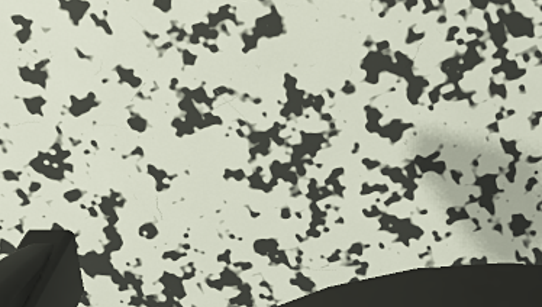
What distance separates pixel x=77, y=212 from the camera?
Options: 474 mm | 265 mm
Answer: 265 mm
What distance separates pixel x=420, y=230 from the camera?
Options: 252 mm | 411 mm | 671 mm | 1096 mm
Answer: 252 mm
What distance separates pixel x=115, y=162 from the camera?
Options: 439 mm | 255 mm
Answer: 255 mm
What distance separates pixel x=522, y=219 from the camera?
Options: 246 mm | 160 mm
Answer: 246 mm
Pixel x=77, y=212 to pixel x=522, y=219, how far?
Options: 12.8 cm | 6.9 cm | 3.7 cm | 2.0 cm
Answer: 12.8 cm
